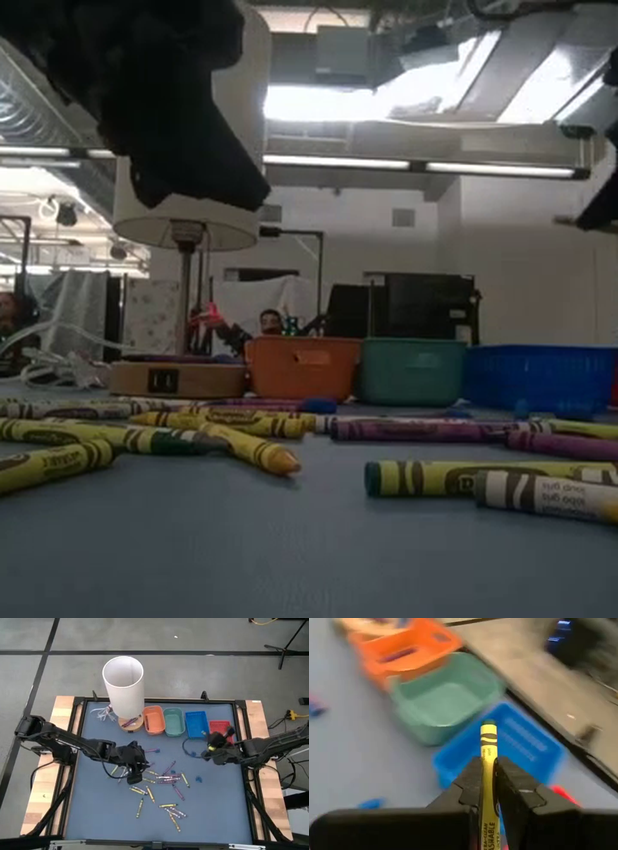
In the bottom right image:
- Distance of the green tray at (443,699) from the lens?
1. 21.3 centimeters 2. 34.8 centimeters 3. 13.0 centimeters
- 2
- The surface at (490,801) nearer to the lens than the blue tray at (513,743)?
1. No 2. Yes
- 2
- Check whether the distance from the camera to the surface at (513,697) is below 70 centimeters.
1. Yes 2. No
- 1
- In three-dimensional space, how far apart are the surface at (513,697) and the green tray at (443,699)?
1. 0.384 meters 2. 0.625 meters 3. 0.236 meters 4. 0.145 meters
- 4
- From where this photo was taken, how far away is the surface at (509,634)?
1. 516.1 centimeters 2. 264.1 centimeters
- 2
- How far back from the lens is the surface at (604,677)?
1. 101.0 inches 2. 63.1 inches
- 1
